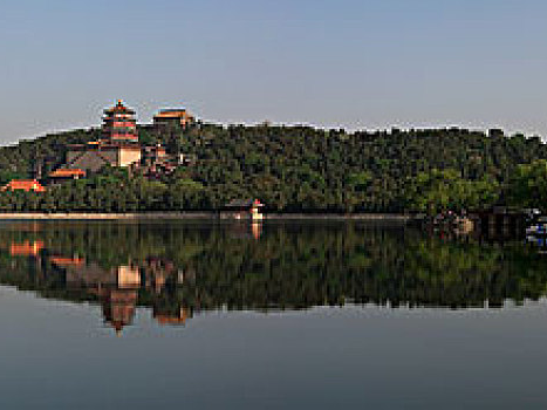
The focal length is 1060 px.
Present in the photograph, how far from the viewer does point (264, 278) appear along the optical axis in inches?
1700

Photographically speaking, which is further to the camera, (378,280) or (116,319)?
(378,280)

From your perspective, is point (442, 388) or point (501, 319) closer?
point (442, 388)

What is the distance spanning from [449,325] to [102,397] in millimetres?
11296

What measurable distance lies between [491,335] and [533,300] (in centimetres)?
865

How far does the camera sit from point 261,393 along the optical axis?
17898 millimetres

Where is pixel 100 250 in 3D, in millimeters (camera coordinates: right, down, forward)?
(-10682, 2816, 68440)

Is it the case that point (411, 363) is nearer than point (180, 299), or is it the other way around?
point (411, 363)

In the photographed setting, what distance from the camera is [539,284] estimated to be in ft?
125

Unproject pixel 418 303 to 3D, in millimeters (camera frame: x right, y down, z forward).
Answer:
(4408, 3014, 32105)

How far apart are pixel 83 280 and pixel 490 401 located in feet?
96.2

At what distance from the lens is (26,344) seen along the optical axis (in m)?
24.5

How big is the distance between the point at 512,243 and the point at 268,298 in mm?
43752

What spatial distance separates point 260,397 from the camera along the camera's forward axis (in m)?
17.5

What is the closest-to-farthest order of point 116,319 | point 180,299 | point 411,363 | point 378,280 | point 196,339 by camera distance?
1. point 411,363
2. point 196,339
3. point 116,319
4. point 180,299
5. point 378,280

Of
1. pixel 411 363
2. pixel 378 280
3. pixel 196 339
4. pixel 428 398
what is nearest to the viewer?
pixel 428 398

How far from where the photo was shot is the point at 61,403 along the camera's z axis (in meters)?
17.4

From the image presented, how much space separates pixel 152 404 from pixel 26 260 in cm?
4148

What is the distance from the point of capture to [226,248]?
69238 mm

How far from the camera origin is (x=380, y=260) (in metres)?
54.4

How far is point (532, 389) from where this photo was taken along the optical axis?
1732 cm

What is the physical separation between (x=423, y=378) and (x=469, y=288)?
18.7 m

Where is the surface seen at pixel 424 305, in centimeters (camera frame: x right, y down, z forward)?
(454, 302, 3174)
